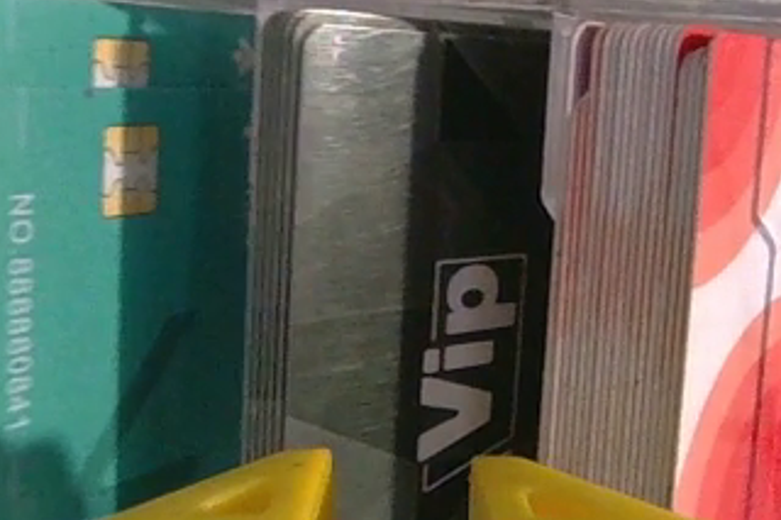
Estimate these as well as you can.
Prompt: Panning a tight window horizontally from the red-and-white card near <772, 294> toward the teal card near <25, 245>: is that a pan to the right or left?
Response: Left.

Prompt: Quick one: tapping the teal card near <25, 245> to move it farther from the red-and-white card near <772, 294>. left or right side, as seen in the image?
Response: Right.

